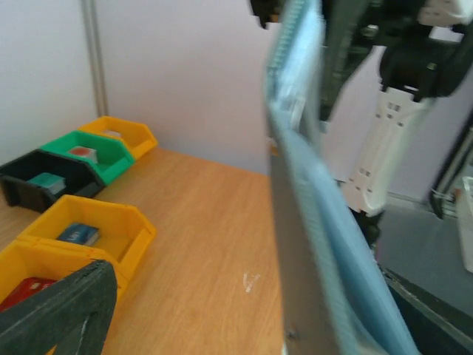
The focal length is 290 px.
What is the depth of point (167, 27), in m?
0.752
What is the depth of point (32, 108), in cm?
70.9
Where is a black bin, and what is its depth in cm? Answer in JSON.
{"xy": [83, 181], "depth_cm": 65.8}
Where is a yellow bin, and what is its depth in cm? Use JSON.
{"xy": [137, 137], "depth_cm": 85.0}
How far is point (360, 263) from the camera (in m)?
0.064
